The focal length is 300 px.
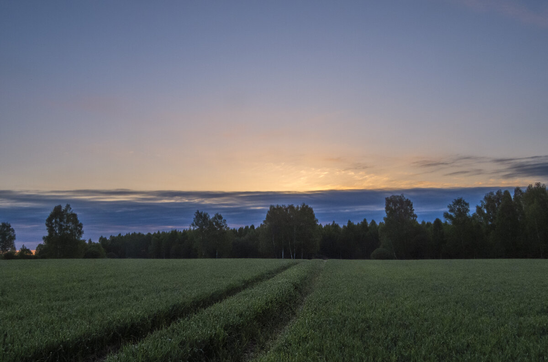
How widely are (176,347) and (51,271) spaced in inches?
1082

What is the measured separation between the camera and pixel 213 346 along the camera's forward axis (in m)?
8.61

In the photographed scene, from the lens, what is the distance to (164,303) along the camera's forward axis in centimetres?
1252

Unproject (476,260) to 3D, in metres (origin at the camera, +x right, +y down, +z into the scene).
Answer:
(36.33, 14.33, 53.09)

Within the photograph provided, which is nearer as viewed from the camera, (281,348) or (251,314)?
(281,348)

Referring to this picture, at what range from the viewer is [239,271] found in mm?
29547

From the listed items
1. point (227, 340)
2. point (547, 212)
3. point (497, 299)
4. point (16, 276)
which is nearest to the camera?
point (227, 340)

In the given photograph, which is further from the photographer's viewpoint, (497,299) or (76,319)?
(497,299)

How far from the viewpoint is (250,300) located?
1380 cm

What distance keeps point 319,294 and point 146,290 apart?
9919 millimetres

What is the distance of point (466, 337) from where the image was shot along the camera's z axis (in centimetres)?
843

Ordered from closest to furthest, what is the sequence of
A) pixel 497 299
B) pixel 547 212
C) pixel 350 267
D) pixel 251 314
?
pixel 251 314 → pixel 497 299 → pixel 350 267 → pixel 547 212

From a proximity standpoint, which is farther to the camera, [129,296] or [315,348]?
[129,296]

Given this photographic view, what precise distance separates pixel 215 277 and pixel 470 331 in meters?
18.9

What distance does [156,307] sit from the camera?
11.9m

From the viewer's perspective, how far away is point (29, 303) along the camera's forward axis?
1312 cm

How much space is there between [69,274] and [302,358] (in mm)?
24865

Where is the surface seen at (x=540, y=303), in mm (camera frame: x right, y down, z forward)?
(11883, 5479, 13148)

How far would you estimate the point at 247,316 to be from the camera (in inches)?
433

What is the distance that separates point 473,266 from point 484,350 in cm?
3910

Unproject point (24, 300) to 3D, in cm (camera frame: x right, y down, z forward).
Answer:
(-1165, 560, 1379)

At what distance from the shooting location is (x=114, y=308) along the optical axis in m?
11.7

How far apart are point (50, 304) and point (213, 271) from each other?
57.7 feet
